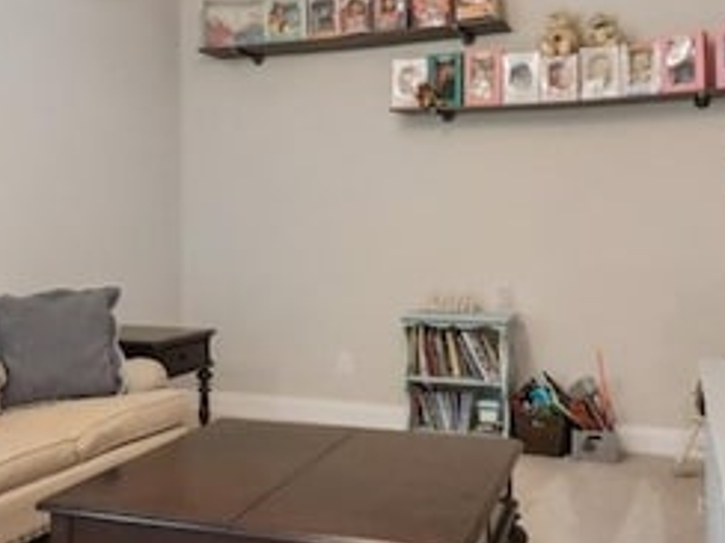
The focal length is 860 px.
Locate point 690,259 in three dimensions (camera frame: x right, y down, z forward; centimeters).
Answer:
(160, -6, 440)

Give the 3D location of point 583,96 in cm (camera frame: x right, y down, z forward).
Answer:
(107, -86, 431)

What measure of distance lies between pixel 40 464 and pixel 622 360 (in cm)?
296

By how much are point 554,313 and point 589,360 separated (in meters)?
0.30

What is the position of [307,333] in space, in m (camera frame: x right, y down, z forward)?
(-0.34, 0.37, 5.06)

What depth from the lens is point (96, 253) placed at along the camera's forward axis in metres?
4.52

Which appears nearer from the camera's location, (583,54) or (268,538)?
(268,538)

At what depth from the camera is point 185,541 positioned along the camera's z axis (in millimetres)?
2019

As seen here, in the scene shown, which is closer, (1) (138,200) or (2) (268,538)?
(2) (268,538)

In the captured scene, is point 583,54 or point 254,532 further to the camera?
point 583,54

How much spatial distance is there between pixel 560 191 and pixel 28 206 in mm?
2700

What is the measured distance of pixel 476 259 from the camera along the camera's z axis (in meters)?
4.74

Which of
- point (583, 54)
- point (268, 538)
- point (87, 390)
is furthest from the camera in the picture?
point (583, 54)

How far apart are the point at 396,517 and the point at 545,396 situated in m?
2.47

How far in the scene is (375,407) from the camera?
195 inches

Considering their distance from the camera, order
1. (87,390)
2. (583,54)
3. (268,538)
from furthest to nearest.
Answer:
(583,54)
(87,390)
(268,538)

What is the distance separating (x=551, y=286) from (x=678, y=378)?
76 centimetres

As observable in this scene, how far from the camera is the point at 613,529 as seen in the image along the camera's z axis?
3.29 m

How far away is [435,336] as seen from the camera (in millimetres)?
4486

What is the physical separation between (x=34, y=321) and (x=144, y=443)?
2.27ft

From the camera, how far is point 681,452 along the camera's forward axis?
14.2ft

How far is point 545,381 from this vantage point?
447 cm

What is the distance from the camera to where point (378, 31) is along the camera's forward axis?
460 centimetres
